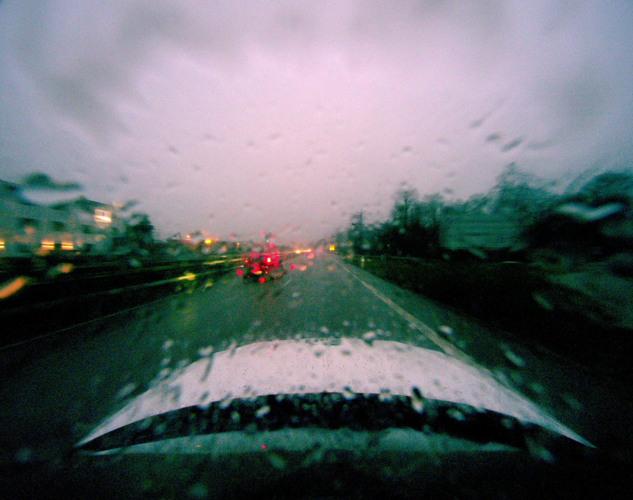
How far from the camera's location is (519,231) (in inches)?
371

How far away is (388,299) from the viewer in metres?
7.32

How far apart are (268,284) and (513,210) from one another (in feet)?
34.8

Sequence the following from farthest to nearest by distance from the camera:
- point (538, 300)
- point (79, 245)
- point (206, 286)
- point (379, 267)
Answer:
point (79, 245)
point (379, 267)
point (206, 286)
point (538, 300)

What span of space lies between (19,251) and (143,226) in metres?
21.5

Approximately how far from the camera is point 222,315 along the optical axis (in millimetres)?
5636

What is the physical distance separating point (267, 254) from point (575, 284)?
32.1 ft

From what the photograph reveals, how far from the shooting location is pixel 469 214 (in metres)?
9.72

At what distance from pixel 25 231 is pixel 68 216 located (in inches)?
222

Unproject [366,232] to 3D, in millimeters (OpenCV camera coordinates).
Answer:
(6316, -2204, 32757)

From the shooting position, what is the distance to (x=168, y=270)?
10.6 m

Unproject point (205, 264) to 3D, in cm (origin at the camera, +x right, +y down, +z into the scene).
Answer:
(-660, 88, 1348)

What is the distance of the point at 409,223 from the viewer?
10.6 metres

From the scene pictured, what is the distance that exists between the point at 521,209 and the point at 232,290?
40.3ft

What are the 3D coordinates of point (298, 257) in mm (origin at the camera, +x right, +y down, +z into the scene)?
(-6495, 2473, 67721)

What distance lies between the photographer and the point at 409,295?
26.5 feet

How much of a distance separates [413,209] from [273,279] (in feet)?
23.0

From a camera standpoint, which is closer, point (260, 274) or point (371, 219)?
point (260, 274)

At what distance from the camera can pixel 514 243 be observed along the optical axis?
9.43 m

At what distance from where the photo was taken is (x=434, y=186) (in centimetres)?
989

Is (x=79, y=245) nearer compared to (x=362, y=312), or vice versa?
(x=362, y=312)

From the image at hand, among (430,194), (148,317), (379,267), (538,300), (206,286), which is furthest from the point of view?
(379,267)

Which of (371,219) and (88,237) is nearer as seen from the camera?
(371,219)
